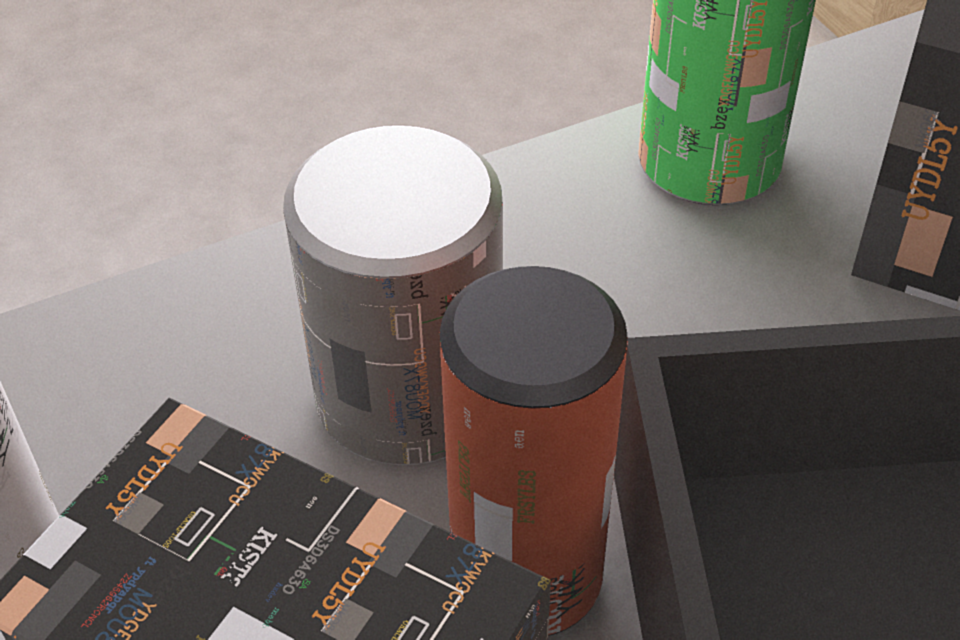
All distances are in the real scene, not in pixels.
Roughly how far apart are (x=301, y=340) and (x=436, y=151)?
0.13 meters

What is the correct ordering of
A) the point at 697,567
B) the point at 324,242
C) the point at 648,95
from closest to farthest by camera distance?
the point at 697,567, the point at 324,242, the point at 648,95

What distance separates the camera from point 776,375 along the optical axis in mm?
454

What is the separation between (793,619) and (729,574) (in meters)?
0.03

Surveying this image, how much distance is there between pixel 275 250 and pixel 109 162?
60.61 inches

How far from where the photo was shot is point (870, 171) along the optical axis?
615 millimetres

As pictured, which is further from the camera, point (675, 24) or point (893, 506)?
point (675, 24)

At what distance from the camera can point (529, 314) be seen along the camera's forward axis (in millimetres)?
376

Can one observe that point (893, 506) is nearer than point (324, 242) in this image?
No

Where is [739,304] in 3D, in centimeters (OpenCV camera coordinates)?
(10.9, -0.7, 56.0)

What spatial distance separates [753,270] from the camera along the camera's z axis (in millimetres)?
573

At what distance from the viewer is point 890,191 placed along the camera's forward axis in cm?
53.0

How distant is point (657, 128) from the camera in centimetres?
58.4

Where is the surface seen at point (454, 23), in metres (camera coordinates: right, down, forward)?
(-0.043, -0.503, 2.264)

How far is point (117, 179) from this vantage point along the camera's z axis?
6.588 feet

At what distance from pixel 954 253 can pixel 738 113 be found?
10.4cm

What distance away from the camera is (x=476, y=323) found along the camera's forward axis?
0.37 meters
